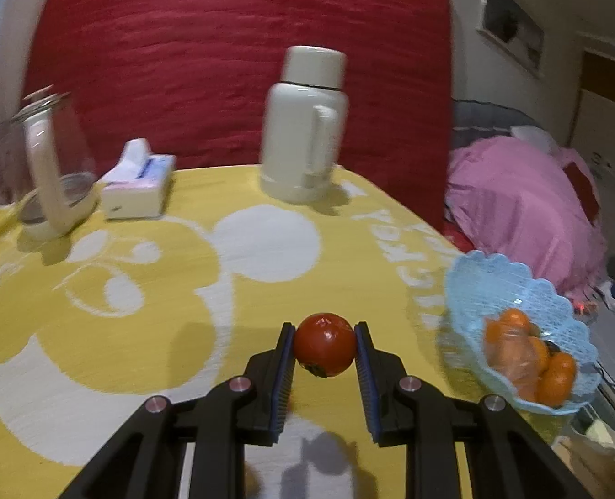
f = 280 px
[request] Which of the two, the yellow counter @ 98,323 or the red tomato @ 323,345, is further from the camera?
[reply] yellow counter
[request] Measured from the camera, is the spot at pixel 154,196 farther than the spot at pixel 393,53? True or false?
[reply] False.
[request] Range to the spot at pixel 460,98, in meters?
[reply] 1.318
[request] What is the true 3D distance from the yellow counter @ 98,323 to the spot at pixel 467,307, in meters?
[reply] 0.384
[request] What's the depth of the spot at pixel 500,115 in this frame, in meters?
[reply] 1.412
